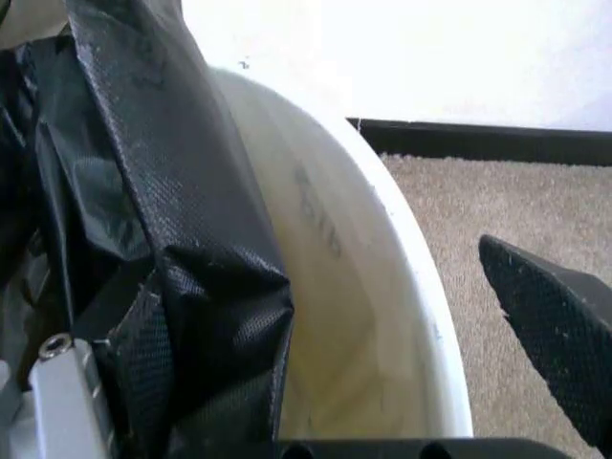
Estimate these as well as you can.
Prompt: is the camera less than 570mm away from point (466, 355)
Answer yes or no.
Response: yes

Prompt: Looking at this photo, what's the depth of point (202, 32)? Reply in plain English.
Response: Looks like 378mm.

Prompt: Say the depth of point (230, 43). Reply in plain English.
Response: The depth is 386mm.

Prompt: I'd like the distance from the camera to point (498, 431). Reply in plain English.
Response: Its depth is about 354mm.

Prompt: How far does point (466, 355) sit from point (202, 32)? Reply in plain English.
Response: roughly 447mm

